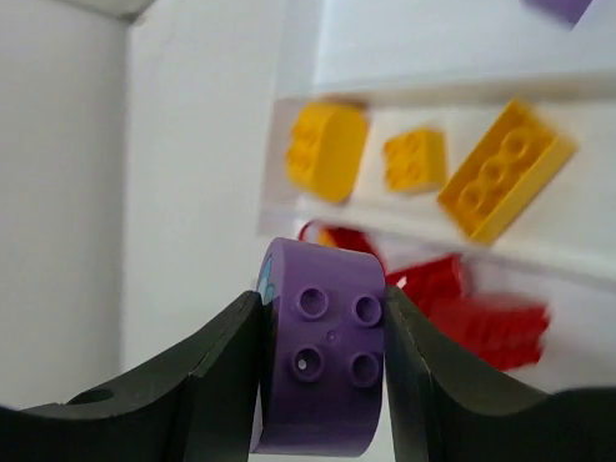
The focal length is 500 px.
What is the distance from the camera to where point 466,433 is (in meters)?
0.044

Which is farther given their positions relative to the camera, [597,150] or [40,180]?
[40,180]

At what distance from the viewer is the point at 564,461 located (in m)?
0.032

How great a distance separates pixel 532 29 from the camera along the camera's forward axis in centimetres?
23.6

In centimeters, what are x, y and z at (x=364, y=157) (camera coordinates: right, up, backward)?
(3.8, 4.9, -32.9)

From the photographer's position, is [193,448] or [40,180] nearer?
[193,448]

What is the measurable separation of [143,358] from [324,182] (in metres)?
0.437

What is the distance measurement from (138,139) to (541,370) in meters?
0.601

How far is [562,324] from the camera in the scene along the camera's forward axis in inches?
8.62

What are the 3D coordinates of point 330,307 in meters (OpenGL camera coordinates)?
(0.006, -0.021, -0.132)

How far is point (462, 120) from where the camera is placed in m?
0.266

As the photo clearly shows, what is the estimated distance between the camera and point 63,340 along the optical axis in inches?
28.39

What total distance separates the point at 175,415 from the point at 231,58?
1.513ft

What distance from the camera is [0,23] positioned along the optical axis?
0.690 m

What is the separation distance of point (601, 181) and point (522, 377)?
10.0 cm

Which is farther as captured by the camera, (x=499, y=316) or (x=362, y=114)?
(x=362, y=114)

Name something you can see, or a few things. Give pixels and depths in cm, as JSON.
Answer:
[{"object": "rounded purple lego", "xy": [320, 362], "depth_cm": 12.6}]

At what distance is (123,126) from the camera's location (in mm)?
734
